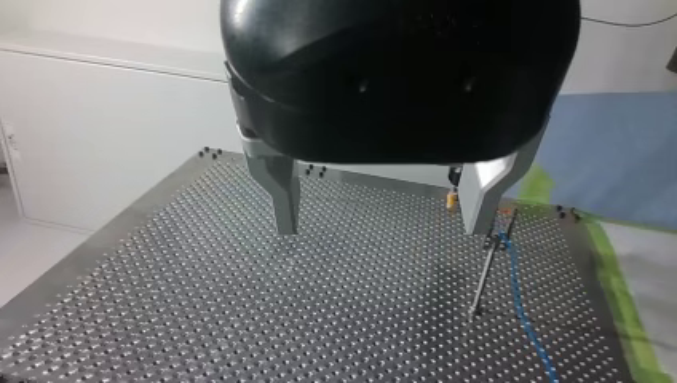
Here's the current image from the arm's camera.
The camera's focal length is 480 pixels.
What's the range from the camera to the spot at x=90, y=168, in cm? A rough figure will do. Reply in plain English.

The distance between the lens and the spot at x=90, y=168 is 175 cm.

What's the depth of the spot at x=77, y=256 in this frame, in cm? A rough figure will do. Reply in plain English.

The spot at x=77, y=256 sits 71 cm from the camera.

how far away is the spot at x=433, y=323 from the camera in this shot
I need it in cm. A rough figure will do. Reply in plain English.

The photo places the spot at x=433, y=323 at a depth of 66 cm.

Is the distance from the camera to the spot at x=642, y=331 greater than the distance to the spot at x=141, y=114? Write 1 for yes and 0 for no.

0

Which has more distance from the camera: the spot at x=379, y=289 or the spot at x=537, y=187? Reply in plain English.

Of the spot at x=537, y=187 and the spot at x=379, y=289, the one sitting further away is the spot at x=537, y=187.

